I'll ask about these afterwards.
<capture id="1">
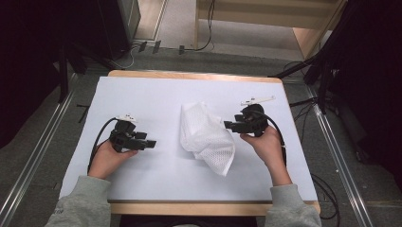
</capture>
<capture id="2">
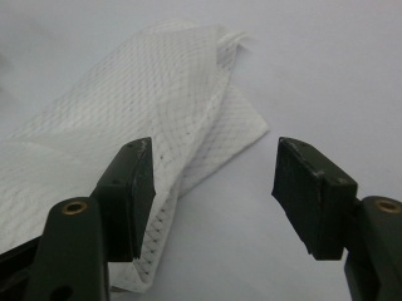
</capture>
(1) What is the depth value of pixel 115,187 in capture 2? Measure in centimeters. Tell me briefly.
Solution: Around 7.2 centimetres.
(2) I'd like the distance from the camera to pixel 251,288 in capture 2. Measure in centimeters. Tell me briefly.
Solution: I'd estimate 17.0 centimetres.
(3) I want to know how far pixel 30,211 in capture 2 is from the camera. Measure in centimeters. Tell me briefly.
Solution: That's 20.8 centimetres.
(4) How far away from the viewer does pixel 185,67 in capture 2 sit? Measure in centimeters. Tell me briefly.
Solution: Estimated at 25.6 centimetres.
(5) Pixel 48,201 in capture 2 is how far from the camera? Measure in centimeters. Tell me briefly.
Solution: I'd estimate 20.9 centimetres.
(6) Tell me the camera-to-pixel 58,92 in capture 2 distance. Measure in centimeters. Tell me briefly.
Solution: 26.8 centimetres, roughly.
